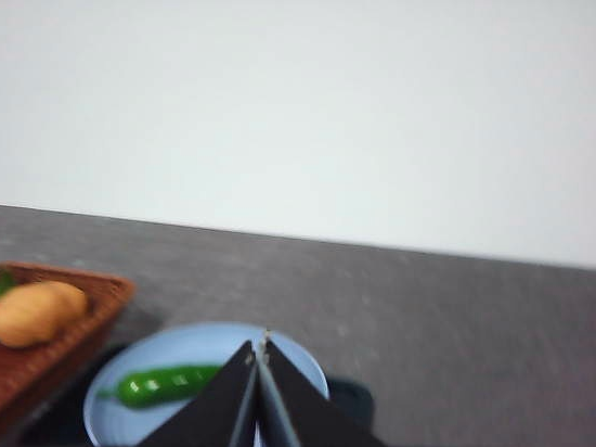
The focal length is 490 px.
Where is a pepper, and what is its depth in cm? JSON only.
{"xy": [164, 384], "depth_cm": 41.9}
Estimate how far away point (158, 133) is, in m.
0.81
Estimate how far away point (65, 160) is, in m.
0.88
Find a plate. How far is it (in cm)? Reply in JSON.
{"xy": [175, 352], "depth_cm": 47.7}
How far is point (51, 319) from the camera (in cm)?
47.4
